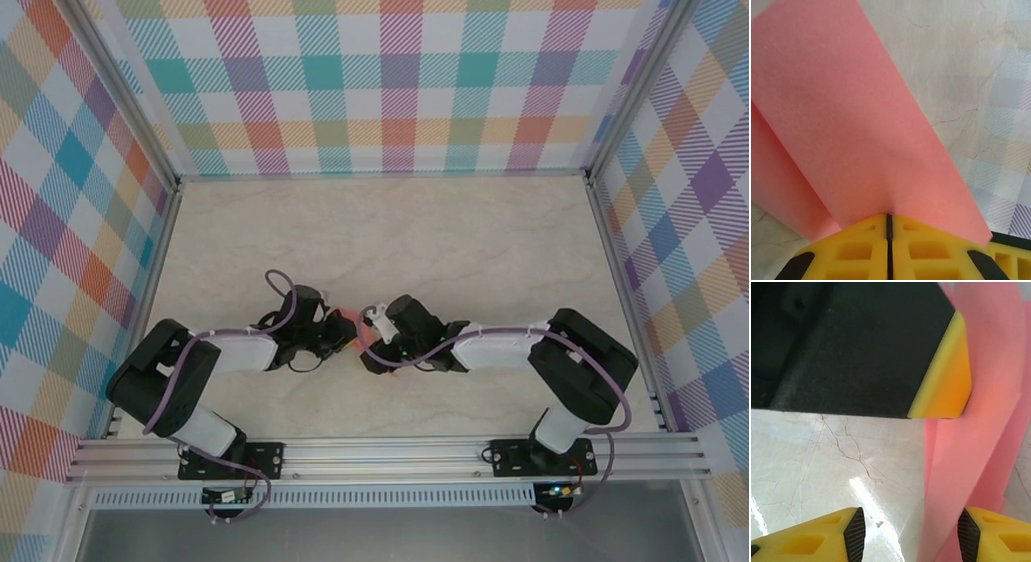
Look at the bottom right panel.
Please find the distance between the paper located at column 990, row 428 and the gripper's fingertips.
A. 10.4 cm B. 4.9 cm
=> B. 4.9 cm
